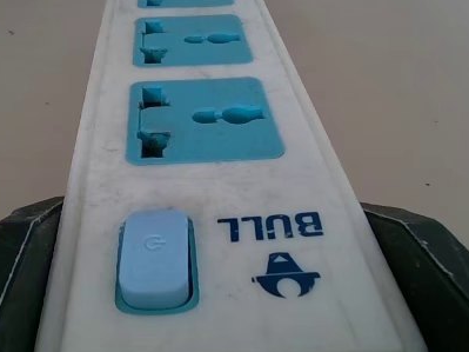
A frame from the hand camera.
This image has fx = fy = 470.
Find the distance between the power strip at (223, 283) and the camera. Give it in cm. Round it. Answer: The camera is 7 cm from the power strip at (223, 283).
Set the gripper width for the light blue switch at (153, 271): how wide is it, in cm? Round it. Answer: Around 1 cm, I'd say.
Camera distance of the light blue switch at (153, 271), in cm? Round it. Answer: Depth: 7 cm.
